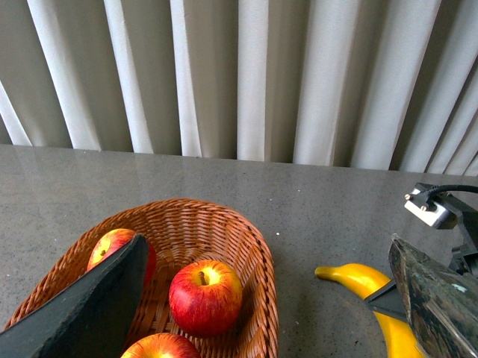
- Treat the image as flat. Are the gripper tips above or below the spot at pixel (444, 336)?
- above
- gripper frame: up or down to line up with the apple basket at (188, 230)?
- down
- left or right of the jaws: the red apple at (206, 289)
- left
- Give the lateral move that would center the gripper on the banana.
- 14.3 cm to the right
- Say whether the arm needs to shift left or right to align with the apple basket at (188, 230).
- left
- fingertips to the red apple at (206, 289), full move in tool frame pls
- 3.9 cm to the left, then 15.8 cm down, then 11.5 cm forward
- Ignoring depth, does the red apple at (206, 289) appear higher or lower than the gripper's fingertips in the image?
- lower
